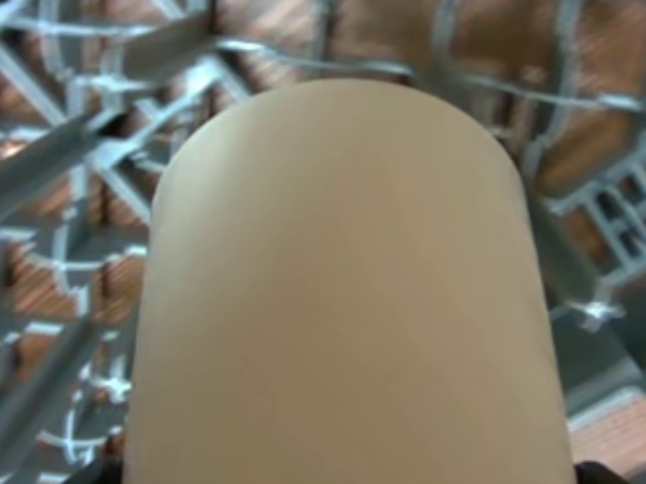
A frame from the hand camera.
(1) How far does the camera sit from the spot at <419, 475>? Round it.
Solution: ~7 cm
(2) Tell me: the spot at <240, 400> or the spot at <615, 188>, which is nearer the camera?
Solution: the spot at <240, 400>
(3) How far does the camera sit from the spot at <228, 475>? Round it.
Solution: ~7 cm
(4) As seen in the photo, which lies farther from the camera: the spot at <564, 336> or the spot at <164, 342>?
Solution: the spot at <564, 336>
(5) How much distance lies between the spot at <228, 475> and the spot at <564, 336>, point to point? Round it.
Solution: ~18 cm
